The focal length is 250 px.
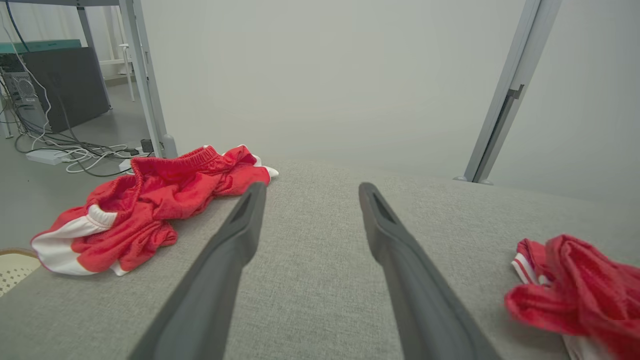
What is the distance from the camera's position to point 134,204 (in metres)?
0.248

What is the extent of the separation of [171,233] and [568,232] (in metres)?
0.469

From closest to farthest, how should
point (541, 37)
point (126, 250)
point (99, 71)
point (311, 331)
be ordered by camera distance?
1. point (311, 331)
2. point (126, 250)
3. point (541, 37)
4. point (99, 71)

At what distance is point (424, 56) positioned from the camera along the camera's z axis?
1.904 ft

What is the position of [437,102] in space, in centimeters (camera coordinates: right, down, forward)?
(30.6, -18.6, 62.2)

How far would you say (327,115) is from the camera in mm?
705

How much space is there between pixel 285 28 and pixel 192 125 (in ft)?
1.489

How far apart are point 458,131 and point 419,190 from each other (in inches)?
14.86

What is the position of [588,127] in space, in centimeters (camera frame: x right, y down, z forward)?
(66.7, -11.8, 56.5)

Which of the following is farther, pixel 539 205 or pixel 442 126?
pixel 442 126

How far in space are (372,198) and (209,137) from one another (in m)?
0.848

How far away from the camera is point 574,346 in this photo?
0.552 ft

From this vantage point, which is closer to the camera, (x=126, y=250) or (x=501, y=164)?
(x=126, y=250)

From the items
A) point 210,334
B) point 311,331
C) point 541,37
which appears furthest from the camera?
point 541,37

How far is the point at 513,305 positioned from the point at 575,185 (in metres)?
0.729

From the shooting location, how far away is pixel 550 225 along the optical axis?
0.302 metres

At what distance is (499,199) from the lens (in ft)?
1.187

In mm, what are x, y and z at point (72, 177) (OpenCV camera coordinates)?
(-1153, 13, 1093)

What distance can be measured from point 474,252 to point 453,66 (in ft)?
1.639

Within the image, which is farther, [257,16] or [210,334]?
[257,16]

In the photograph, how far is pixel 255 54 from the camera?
67.0cm

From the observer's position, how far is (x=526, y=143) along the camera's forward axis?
0.617 meters

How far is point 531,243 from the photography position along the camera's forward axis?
0.238 metres
